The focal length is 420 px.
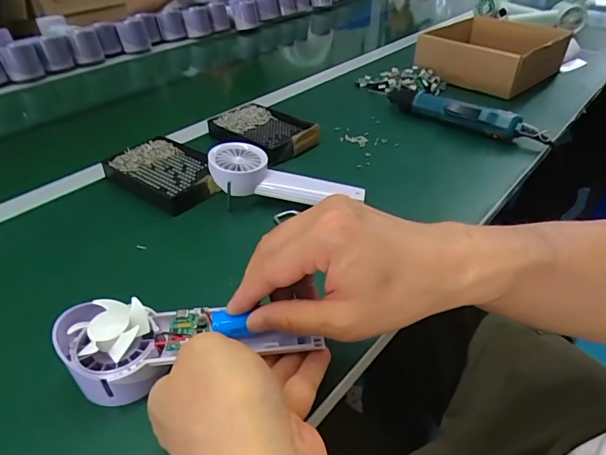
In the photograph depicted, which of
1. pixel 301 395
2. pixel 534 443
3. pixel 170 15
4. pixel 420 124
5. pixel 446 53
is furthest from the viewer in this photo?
pixel 170 15

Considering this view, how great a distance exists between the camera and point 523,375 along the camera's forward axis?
45.8 cm

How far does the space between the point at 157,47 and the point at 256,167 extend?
0.73 meters

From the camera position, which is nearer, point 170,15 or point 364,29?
point 170,15

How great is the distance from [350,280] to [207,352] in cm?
8.2

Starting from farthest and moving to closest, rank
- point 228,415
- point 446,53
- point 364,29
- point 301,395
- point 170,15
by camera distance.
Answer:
point 364,29
point 170,15
point 446,53
point 301,395
point 228,415

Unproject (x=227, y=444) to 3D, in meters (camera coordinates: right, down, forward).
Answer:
(-0.032, 0.091, 0.177)

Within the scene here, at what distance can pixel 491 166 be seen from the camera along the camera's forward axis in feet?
1.80

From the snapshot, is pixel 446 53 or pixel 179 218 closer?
pixel 179 218

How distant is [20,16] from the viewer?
224.9cm

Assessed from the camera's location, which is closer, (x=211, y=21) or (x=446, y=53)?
(x=446, y=53)

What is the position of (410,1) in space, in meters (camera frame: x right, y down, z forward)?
(0.549, -1.156, 2.152)

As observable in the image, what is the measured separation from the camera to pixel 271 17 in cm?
122.6

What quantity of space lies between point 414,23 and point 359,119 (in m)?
1.86

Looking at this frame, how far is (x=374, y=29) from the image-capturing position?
172.3 cm

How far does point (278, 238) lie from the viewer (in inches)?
10.54

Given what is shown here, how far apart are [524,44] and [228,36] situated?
2.332 ft

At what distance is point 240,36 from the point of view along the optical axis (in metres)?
1.12

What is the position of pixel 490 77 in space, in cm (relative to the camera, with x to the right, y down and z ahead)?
(34.3, -27.5, 77.1)

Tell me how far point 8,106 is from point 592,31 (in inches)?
54.04

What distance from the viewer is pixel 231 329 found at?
0.941 feet

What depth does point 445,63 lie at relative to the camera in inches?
30.47

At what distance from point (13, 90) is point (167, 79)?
35.9 cm
